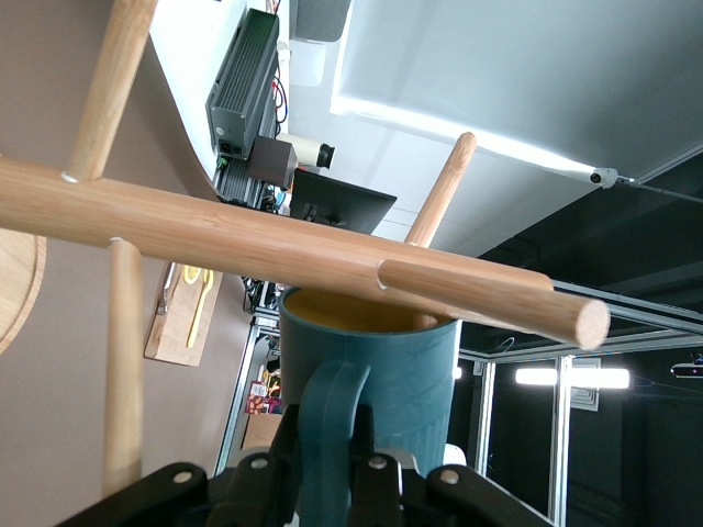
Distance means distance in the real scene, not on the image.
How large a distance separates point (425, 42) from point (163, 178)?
8.372ft

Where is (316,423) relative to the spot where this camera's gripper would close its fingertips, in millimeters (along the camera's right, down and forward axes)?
(-2, -14, -31)

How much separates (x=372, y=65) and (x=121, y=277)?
121.18 inches

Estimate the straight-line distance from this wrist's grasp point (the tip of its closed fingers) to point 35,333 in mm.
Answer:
297

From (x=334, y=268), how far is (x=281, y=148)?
71.3 cm

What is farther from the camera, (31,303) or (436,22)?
(436,22)

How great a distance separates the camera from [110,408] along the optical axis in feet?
0.398

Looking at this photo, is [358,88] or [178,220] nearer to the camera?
[178,220]

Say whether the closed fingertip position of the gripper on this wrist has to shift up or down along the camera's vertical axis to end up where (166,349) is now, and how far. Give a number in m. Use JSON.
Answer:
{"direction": "down", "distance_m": 0.062}

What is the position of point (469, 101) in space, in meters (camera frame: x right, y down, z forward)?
(0.819, -1.193, 3.028)

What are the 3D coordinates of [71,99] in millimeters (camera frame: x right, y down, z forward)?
(-216, -129, 322)

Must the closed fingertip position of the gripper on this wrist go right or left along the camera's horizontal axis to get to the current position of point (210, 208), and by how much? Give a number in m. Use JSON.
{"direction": "left", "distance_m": 0.039}

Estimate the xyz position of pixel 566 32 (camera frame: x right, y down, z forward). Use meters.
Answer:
(1.204, -1.345, 2.402)

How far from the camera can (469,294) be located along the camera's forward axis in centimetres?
11.2

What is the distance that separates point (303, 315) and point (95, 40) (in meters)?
0.307

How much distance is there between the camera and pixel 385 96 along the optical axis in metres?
3.129

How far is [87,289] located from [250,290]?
130.3 cm

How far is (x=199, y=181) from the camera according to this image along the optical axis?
0.684m

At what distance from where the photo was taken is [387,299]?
0.508 feet

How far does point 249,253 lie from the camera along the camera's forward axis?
0.144 m

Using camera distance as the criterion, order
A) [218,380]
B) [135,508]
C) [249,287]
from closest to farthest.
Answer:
[135,508] < [218,380] < [249,287]

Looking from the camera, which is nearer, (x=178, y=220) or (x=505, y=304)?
(x=505, y=304)

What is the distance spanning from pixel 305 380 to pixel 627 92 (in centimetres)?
331.9

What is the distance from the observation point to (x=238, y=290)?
1.398m

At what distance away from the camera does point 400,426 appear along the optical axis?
158 millimetres

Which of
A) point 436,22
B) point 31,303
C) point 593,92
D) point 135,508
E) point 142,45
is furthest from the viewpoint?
point 593,92

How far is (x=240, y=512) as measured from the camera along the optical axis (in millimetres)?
89
